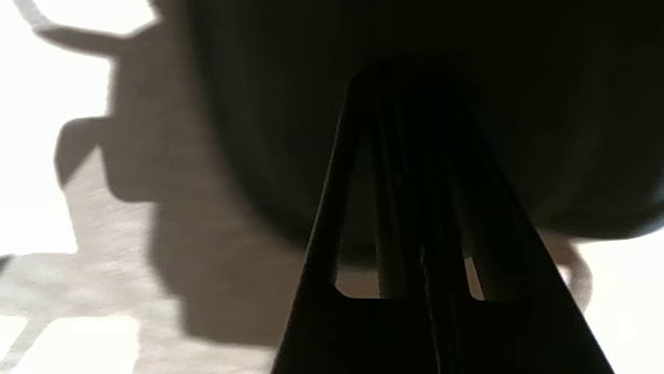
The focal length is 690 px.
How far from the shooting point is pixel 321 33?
13.5cm

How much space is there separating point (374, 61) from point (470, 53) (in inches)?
0.79

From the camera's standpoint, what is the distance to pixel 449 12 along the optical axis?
135 millimetres

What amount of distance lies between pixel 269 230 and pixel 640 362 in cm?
10.7

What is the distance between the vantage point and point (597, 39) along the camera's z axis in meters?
0.142

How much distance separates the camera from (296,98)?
0.142m

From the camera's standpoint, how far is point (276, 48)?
0.136 meters

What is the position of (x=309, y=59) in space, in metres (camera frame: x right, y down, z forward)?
(-0.005, -0.026, 0.138)

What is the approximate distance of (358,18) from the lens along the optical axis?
13.5cm

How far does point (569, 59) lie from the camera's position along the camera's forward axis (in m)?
0.144

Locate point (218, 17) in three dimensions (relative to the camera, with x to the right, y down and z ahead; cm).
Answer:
(-2.2, -3.3, 13.2)

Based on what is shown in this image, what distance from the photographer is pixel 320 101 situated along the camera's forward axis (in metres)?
0.142

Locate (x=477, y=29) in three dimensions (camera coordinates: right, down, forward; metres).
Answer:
(0.030, -0.032, 0.138)

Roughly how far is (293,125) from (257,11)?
1.00 inches

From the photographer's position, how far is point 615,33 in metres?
0.142
